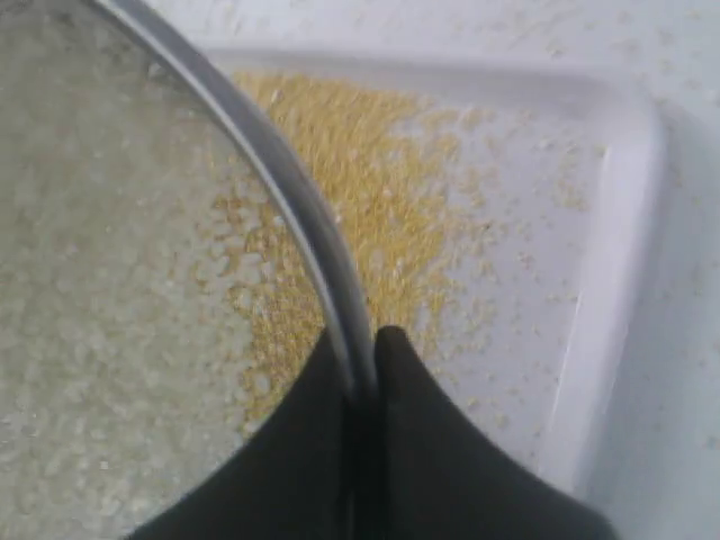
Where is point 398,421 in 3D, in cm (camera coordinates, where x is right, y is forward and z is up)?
(0.6, 8.5, -2.7)

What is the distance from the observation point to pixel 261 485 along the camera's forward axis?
0.069 metres

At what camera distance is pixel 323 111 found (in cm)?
22.3

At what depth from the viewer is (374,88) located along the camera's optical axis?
218 millimetres

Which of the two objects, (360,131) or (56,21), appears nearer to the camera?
(56,21)

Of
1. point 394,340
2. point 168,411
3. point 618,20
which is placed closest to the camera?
point 394,340

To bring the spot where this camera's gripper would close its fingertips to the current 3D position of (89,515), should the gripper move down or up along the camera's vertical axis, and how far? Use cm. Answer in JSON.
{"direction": "down", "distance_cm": 3.0}

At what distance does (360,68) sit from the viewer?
219 mm

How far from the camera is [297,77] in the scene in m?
0.225

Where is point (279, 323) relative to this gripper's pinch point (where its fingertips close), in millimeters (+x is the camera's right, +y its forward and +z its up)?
(-17, 2, 15)

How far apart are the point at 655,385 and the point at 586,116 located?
0.329ft

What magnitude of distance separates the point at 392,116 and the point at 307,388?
14.6 centimetres

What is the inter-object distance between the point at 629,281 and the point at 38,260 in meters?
0.181

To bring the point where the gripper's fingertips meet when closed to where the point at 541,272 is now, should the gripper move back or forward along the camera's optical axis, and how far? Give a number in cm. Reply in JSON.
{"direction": "forward", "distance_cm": 8.7}

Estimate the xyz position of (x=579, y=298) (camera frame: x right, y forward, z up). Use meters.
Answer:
(0.081, 0.204, -0.019)

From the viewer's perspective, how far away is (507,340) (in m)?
0.210

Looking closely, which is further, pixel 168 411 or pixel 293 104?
pixel 293 104

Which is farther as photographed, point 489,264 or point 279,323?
point 489,264

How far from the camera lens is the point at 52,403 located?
0.399ft

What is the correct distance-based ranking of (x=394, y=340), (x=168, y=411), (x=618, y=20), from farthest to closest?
1. (x=618, y=20)
2. (x=168, y=411)
3. (x=394, y=340)

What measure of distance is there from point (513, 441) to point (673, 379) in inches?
2.41

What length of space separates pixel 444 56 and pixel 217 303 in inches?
5.47

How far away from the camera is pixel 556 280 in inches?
8.10

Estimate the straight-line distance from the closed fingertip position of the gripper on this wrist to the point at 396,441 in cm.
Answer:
3.9

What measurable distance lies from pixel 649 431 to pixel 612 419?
0.043 ft

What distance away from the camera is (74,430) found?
12.3 centimetres

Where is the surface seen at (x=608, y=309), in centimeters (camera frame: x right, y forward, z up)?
(9.0, 20.1, -2.2)
